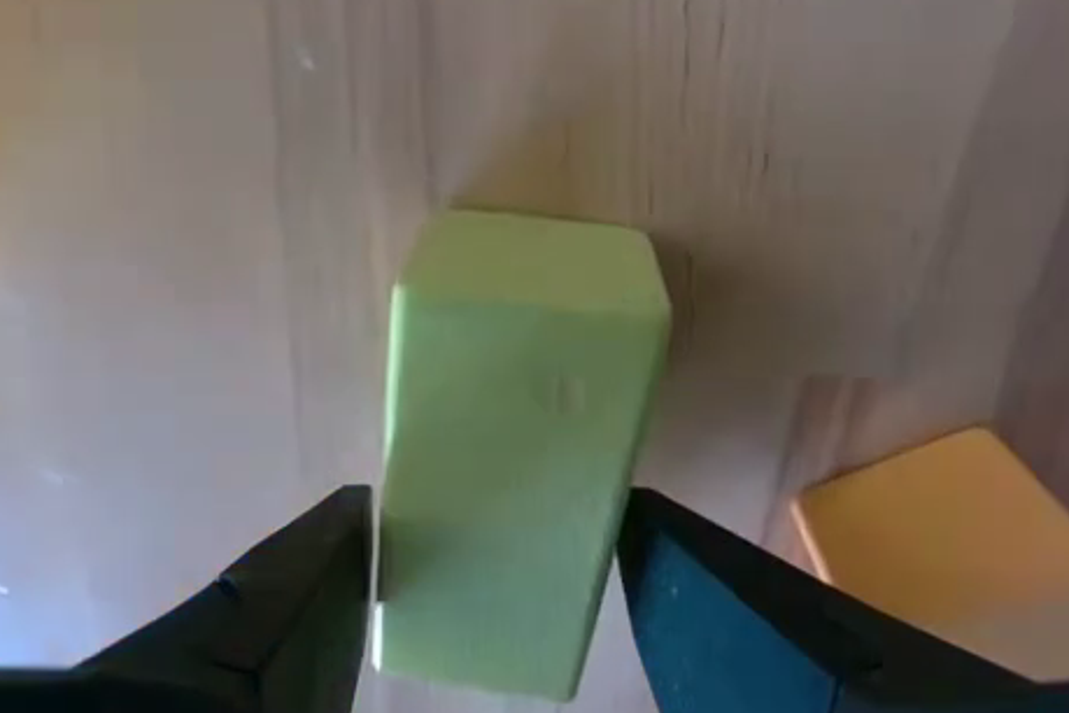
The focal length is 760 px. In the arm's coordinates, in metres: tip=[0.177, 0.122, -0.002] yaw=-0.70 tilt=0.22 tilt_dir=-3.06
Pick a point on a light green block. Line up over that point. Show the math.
Light green block: pixel (520, 443)
Where the gripper would land: (510, 525)
Offset right in the picture ~ 0.001 m
Offset up in the picture ~ 0.023 m
Picture right, in the arm's axes = (cos(yaw), sin(yaw)) = (cos(-0.70), sin(-0.70)) = (0.765, -0.644)
Picture up, in the arm's axes = (-sin(yaw), cos(yaw)) = (0.644, 0.765)
Move = offset right * picture right + offset up * picture up = 0.001 * (0.765, -0.644) + 0.023 * (0.644, 0.765) = (0.016, 0.017) m
Goal = tip + move = (0.177, 0.122) + (0.016, 0.017) = (0.193, 0.139) m
Length of the move = sqrt(0.016**2 + 0.017**2) = 0.023 m
Lined up before the move (within 0.02 m)? 0.023 >= 0.02, so no
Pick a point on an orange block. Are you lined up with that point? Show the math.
Orange block: pixel (939, 548)
Where the gripper would land: (510, 525)
Offset right in the picture ~ 0.056 m
Offset up in the picture ~ 0.005 m, after correcting for the viewing angle (in raw pixels, the point is below the landing spot)
Picture right, in the arm's axes = (cos(yaw), sin(yaw)) = (cos(-0.70), sin(-0.70)) = (0.765, -0.644)
Picture up, in the arm's axes = (-sin(yaw), cos(yaw)) = (0.644, 0.765)
Move = offset right * picture right + offset up * picture up = 0.056 * (0.765, -0.644) + 0.005 * (0.644, 0.765) = (0.046, -0.032) m
Goal = tip + move = (0.177, 0.122) + (0.046, -0.032) = (0.223, 0.090) m
Length of the move = sqrt(0.046**2 + (-0.032)**2) = 0.056 m
Lined up (within 0.02 m)? 0.056 >= 0.02, so no
